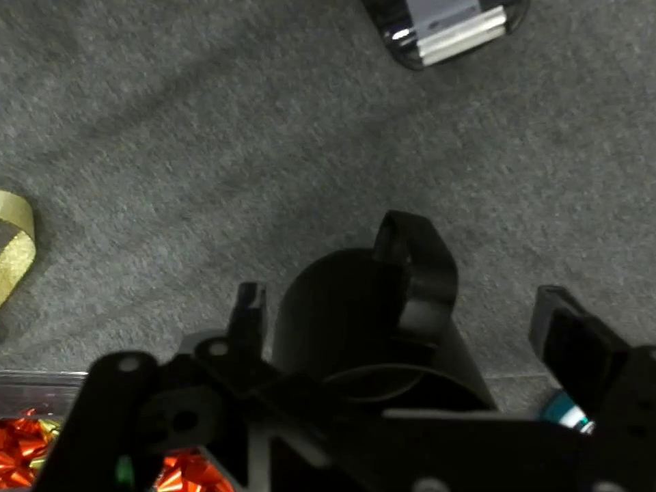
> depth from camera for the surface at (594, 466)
7.5 centimeters
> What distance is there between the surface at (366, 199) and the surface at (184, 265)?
9.9 centimeters
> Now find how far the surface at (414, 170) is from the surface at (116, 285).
16.4 centimeters
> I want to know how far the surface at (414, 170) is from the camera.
23.7 centimeters
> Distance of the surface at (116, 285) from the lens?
26.2 centimeters
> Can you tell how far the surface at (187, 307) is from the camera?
26.7 centimeters
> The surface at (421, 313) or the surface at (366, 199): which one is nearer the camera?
the surface at (421, 313)
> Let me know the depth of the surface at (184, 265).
25.7 centimeters
